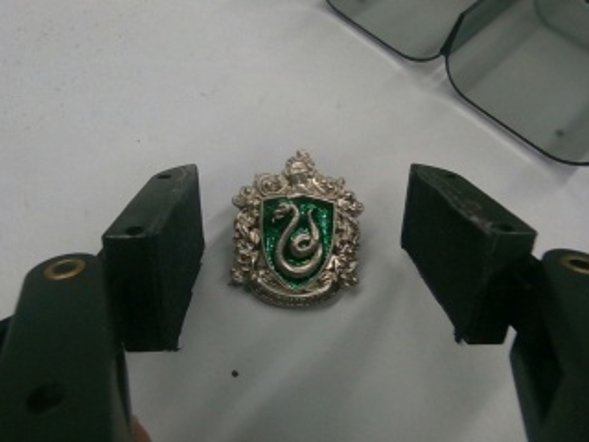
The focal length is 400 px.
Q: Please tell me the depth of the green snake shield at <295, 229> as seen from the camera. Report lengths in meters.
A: 0.102 meters
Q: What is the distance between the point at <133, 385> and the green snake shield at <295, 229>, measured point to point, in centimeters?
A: 5.3 centimeters
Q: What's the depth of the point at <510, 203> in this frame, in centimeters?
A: 12.4 centimeters
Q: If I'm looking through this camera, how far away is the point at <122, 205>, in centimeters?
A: 11.2 centimeters
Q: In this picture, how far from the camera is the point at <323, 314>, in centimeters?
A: 10.4 centimeters
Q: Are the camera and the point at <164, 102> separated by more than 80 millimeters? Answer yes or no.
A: Yes
